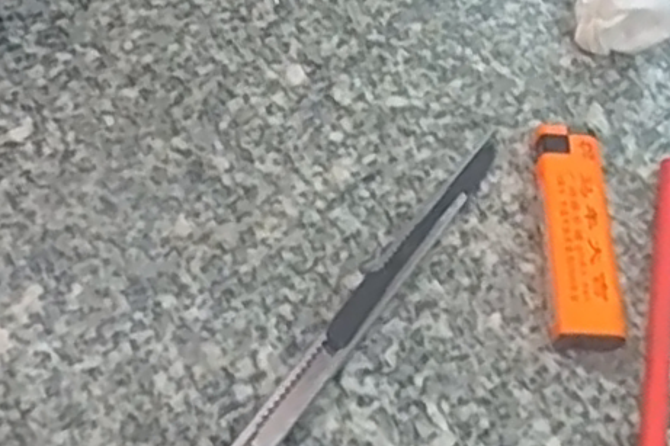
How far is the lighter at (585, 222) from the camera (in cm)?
30.0
